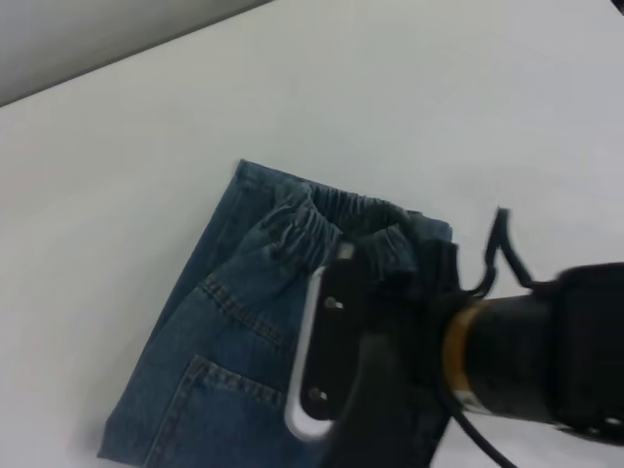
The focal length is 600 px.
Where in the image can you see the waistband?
(331,209)

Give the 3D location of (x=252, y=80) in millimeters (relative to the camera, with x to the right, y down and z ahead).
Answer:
(-57, -137, 511)

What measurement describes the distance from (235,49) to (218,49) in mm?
14

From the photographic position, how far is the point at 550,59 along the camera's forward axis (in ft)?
1.877

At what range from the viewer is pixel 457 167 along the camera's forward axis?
1.662 ft

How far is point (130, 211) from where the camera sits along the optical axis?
452 mm

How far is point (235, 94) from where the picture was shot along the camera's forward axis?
50.4 centimetres

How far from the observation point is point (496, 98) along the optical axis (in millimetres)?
542

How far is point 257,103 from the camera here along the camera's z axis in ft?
1.650

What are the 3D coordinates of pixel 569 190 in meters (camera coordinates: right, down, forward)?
(0.214, -0.042, 0.513)

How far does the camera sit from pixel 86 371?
1.349 ft

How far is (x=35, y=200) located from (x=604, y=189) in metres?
0.461

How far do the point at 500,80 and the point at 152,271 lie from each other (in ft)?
1.157

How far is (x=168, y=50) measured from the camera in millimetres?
509

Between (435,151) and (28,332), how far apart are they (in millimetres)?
342
